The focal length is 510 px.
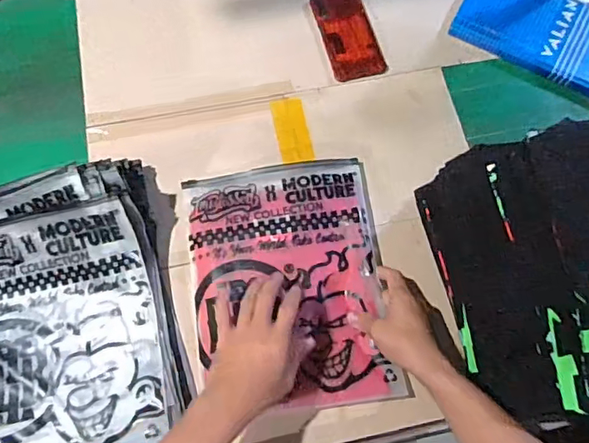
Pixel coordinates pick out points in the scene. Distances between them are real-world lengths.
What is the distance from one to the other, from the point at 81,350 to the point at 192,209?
0.727 feet

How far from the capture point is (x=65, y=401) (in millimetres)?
595

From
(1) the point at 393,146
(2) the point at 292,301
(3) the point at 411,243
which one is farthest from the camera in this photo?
(1) the point at 393,146

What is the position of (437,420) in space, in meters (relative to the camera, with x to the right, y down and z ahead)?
(0.161, 0.224, 0.580)

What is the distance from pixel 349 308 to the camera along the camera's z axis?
0.64 metres

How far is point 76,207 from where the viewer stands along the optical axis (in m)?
0.61

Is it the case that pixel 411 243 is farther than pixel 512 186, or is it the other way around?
pixel 411 243

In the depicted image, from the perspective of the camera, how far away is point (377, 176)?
2.436 ft

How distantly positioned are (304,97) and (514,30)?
1.140 ft

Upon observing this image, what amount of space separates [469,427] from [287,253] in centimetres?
28.7

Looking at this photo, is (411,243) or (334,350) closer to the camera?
(334,350)

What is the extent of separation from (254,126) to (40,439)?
19.10 inches

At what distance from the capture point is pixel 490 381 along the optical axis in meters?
0.60

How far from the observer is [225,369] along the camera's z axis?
0.52m

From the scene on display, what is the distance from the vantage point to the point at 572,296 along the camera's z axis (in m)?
0.47

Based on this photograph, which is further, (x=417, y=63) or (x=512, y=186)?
(x=417, y=63)

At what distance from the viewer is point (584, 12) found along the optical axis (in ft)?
2.60

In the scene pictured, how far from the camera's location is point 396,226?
2.298 feet

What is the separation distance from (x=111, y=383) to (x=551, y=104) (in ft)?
2.40

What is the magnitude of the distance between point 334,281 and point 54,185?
0.36 metres

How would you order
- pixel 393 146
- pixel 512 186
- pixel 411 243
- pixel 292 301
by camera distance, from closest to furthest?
1. pixel 512 186
2. pixel 292 301
3. pixel 411 243
4. pixel 393 146

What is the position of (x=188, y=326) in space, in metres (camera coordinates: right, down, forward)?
(-0.133, 0.131, 0.645)

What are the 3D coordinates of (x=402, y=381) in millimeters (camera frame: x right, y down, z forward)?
(129, 191, 613)
